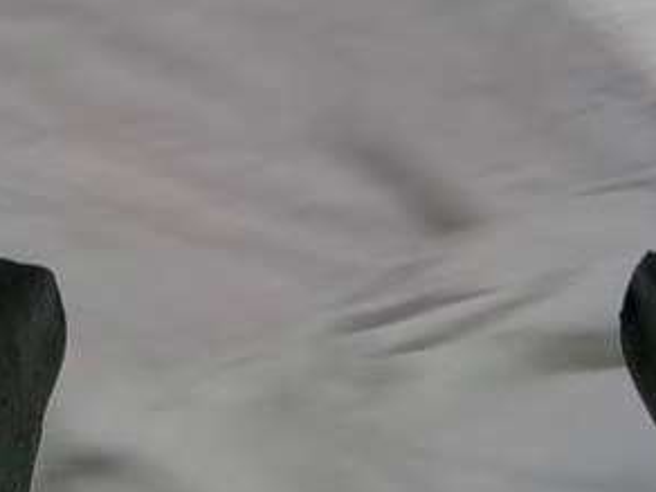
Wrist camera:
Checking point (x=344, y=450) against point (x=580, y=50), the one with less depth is point (x=344, y=450).
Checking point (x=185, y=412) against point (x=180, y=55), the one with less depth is point (x=185, y=412).
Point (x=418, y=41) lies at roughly 31.9 in from the camera.
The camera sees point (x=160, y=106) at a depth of 29.0 in.
